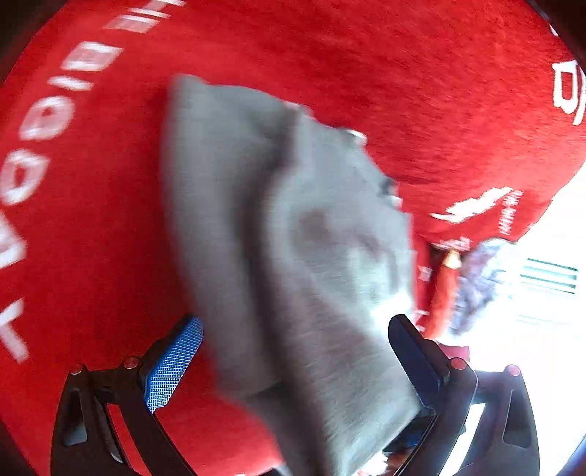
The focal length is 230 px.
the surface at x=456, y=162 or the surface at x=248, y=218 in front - The surface at x=248, y=218.
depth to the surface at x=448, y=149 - 8.6 in.
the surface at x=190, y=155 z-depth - 4.5 in.
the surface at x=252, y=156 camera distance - 5.8 in.
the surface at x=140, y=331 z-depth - 4.1 in.
